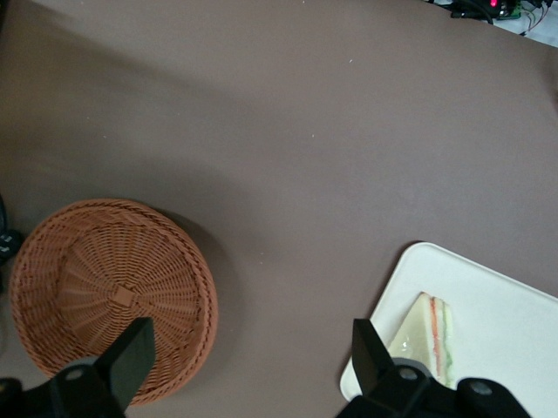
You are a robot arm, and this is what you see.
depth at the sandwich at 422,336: 45.2cm
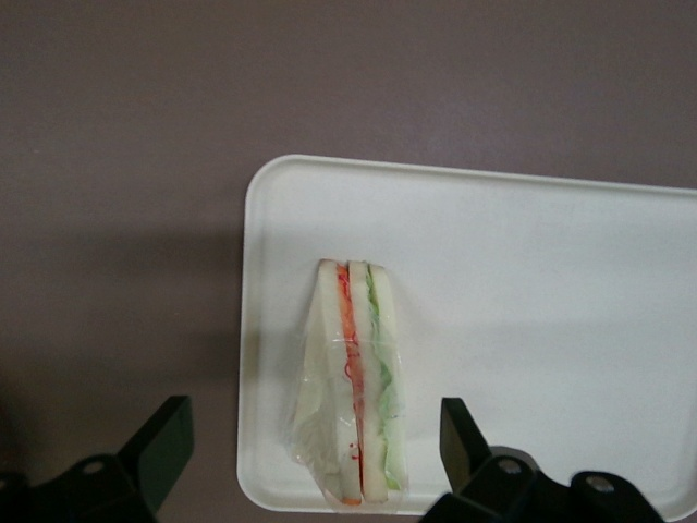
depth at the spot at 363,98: 28.6cm
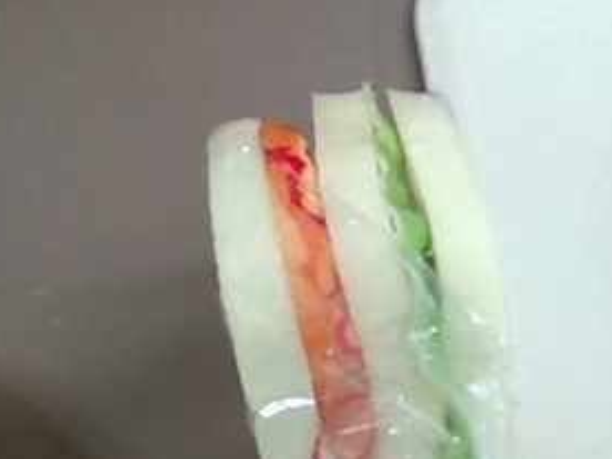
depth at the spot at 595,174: 37.3cm
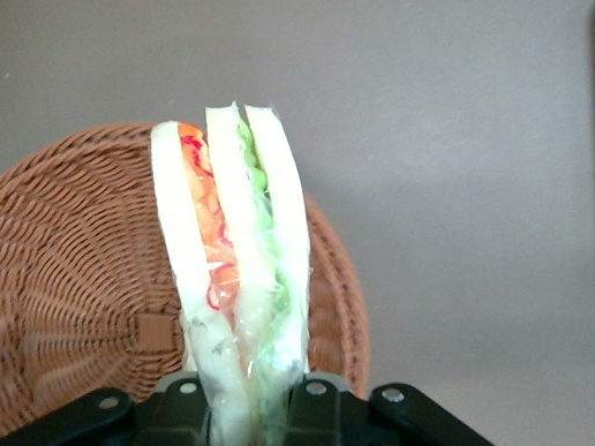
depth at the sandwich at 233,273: 13.8cm
